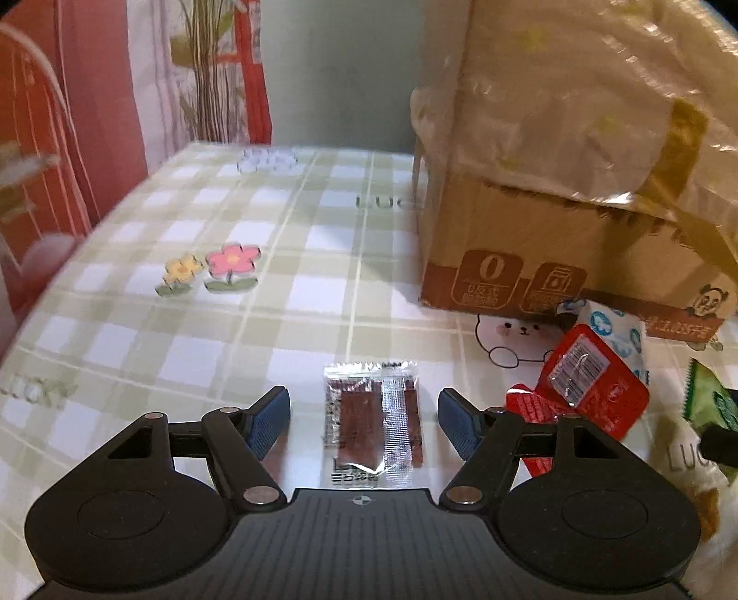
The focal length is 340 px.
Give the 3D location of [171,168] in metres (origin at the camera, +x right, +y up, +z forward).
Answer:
(-0.240, 0.182, 0.361)

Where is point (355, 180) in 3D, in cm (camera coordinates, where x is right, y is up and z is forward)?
(-0.7, 13.1, 32.7)

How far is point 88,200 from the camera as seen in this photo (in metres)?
0.286

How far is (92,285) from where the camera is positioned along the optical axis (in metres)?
0.216

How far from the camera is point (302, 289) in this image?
22.2 centimetres

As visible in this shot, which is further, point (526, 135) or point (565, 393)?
point (565, 393)

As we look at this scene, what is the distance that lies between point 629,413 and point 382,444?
13.7 cm

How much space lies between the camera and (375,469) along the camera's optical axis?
5.79 inches

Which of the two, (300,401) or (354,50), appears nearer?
(300,401)

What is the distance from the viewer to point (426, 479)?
0.144 metres

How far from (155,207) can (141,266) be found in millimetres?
99

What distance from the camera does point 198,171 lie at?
348mm

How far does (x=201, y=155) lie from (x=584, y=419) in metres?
0.471

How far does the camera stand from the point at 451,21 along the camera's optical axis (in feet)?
0.383

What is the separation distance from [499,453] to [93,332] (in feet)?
0.812

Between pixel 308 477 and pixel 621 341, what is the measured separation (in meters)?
0.185

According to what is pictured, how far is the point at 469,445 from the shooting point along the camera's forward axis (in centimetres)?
10.6

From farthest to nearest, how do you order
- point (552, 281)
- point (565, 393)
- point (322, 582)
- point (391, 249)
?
point (391, 249) → point (552, 281) → point (565, 393) → point (322, 582)

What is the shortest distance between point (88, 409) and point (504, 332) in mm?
260

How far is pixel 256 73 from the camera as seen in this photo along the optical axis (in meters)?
0.558

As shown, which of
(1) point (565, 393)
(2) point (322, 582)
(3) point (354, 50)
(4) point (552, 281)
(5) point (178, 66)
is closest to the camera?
(2) point (322, 582)

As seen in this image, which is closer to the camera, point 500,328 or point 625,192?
point 625,192

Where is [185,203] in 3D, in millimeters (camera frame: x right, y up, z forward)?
(-173, 106, 295)
